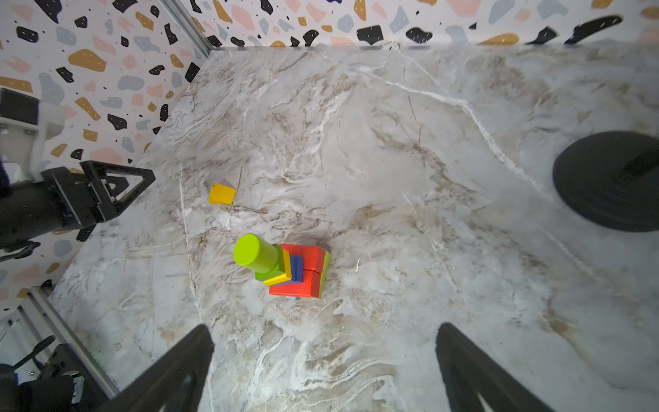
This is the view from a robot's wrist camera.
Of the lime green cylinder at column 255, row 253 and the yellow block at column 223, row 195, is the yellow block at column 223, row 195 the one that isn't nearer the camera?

Yes.

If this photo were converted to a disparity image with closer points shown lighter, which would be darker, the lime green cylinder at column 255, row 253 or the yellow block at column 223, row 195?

The yellow block.

